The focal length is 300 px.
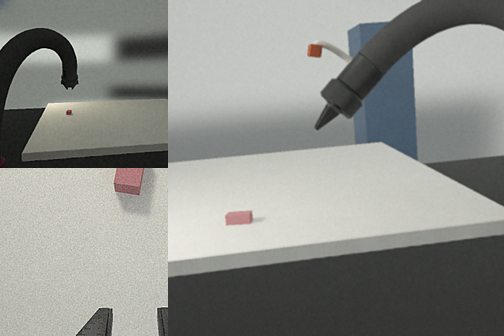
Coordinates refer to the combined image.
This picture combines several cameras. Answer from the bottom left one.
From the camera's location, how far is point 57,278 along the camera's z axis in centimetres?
32.7

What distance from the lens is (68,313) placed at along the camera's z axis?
315mm

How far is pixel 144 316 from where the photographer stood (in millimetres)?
300

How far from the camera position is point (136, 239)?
32.3 centimetres

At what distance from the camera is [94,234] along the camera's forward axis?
0.333 meters

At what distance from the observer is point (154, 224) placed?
0.324 m

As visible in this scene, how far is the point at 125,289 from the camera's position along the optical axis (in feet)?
1.019

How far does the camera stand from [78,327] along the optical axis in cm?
30.9
